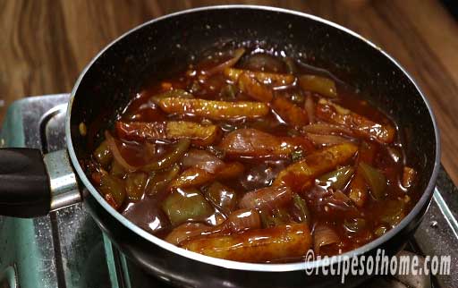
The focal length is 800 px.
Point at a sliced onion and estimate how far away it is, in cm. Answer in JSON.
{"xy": [267, 198], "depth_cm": 54.4}
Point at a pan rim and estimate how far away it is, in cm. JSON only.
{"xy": [256, 265], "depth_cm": 46.2}
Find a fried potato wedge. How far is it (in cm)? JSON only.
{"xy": [256, 244], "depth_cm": 49.9}
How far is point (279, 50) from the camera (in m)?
0.686
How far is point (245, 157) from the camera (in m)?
0.581
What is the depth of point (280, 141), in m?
0.585
